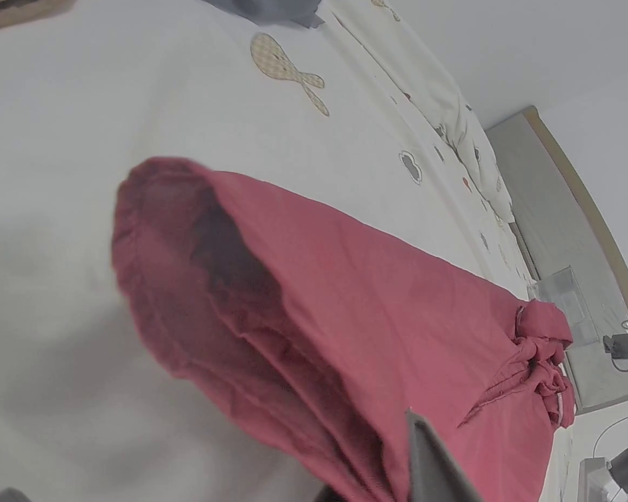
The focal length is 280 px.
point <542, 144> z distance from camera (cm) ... 104.9
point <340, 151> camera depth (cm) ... 20.9
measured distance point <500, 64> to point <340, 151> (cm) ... 131.7
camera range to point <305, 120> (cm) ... 19.2
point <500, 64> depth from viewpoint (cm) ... 94.2
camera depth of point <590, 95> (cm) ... 96.0
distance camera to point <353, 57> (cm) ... 31.4
